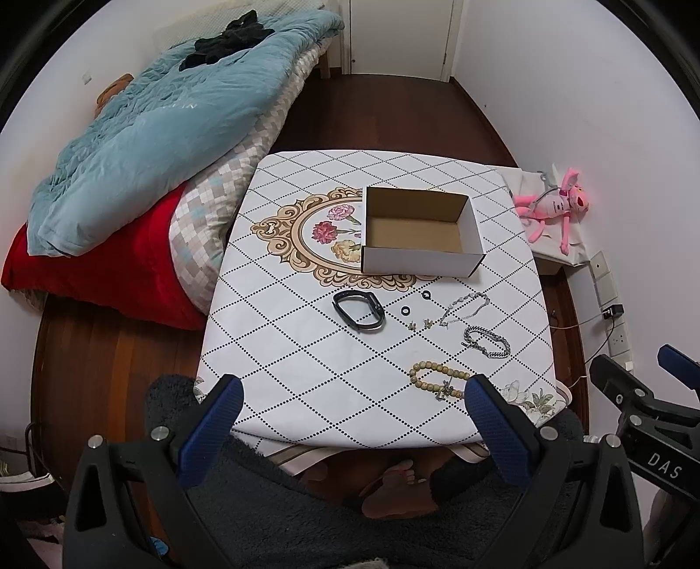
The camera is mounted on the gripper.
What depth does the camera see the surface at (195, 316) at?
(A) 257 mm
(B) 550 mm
B
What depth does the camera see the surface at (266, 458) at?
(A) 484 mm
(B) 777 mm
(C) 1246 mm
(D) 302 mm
D
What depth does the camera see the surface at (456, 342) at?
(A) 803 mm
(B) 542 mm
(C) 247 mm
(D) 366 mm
D
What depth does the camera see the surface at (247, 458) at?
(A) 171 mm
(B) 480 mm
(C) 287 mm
C
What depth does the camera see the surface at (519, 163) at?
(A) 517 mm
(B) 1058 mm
B
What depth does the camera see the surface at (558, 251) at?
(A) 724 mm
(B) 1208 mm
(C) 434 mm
A
